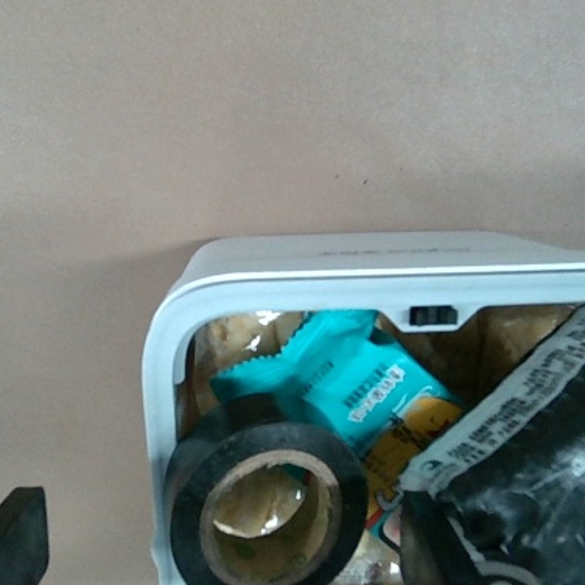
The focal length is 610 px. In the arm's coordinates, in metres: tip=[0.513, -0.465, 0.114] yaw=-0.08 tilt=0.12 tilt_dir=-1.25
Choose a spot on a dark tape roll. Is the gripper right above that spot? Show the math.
Dark tape roll: pixel (266, 573)
Spot straight below the gripper: (225, 528)
Error right in the image ≈ 0.011 m
Error up in the image ≈ -0.008 m
Image right, in the arm's axes = (cos(yaw), sin(yaw)) = (cos(-0.08), sin(-0.08)) = (0.997, -0.080)
Image up, in the arm's axes = (-sin(yaw), cos(yaw)) = (0.080, 0.997)
Move = error right × image right + error up × image up = 0.011 × (0.997, -0.080) + (-0.008) × (0.080, 0.997) = (0.010, -0.009) m
Goal = tip + move = (0.513, -0.465) + (0.010, -0.009) = (0.523, -0.474) m
Distance to move = √(0.010² + (-0.009)²) = 0.013 m
Lined up (within 0.02 m)? 0.013 < 0.02, so yes
